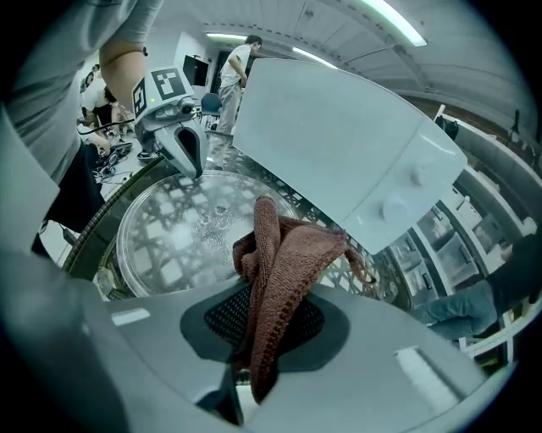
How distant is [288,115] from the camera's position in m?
0.208

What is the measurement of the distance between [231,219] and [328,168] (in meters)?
0.184

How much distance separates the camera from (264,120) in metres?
0.245

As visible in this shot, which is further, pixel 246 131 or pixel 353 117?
pixel 246 131

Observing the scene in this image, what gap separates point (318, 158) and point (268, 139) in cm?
12.3

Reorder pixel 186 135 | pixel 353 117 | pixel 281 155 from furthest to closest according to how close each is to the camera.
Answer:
pixel 281 155
pixel 186 135
pixel 353 117

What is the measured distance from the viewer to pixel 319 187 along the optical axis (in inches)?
9.08

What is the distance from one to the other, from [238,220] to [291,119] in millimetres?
211

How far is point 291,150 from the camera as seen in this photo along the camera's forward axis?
0.777 feet

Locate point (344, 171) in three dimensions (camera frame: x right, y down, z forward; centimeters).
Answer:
(12.3, -7.3, 19.0)

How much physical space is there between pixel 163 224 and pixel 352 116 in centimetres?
31.2

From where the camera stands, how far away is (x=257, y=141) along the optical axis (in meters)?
0.282

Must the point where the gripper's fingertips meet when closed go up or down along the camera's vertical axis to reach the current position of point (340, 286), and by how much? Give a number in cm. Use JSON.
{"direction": "down", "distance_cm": 5.6}

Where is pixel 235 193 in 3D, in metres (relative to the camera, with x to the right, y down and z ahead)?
(-0.064, -0.040, 0.231)

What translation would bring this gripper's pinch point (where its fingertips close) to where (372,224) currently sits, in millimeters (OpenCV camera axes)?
(185, -36, 81)

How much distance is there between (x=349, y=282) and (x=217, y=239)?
0.703ft

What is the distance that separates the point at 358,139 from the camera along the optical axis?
0.508ft

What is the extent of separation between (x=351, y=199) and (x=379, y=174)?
0.063 meters

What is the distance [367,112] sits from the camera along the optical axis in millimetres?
128

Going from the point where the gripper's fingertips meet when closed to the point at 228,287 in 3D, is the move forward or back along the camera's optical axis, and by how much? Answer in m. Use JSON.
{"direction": "back", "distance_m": 0.033}

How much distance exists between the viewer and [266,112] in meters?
0.233

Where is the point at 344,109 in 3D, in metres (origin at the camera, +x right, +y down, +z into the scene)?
(0.114, -0.163, 0.147)

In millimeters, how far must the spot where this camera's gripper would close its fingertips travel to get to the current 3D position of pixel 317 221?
196

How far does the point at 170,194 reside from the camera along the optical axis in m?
0.176

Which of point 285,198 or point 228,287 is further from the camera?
point 285,198

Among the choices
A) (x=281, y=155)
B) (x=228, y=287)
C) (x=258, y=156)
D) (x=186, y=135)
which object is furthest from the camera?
(x=258, y=156)
